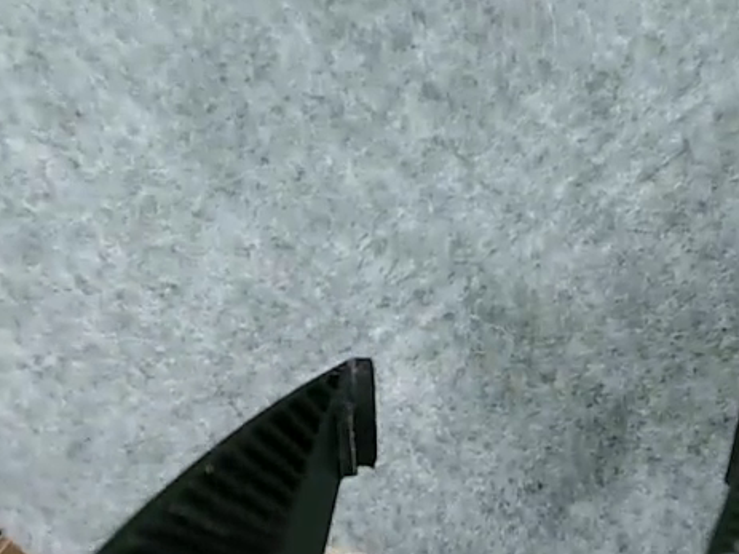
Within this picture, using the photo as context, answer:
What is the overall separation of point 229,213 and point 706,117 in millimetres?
102

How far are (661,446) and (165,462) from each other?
0.119 metres

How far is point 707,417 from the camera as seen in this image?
0.167 meters

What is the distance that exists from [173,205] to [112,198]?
0.042 feet

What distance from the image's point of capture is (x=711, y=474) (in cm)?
17.1

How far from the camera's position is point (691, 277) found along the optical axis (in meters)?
0.156

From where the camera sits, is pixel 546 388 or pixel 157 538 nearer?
pixel 157 538

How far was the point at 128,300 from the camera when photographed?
0.166 m

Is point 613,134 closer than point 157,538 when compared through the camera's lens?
No

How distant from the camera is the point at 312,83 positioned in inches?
5.83

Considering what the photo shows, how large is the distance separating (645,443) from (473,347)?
48 mm

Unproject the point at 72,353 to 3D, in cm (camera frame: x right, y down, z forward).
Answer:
(-6.8, 1.8, 17.1)

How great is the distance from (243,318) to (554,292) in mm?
70

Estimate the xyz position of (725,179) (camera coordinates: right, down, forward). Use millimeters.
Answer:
(75, -20, 149)

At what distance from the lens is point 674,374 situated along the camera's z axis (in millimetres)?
164

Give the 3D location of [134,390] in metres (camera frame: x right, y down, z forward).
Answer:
(-0.055, 0.026, 0.174)

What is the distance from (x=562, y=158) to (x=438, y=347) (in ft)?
0.164

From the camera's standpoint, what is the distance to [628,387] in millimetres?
165

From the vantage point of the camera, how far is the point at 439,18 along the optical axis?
0.143 meters

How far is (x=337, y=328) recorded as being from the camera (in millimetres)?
166

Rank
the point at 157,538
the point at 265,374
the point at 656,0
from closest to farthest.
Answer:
1. the point at 157,538
2. the point at 656,0
3. the point at 265,374

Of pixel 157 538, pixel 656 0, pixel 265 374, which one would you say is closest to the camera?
pixel 157 538
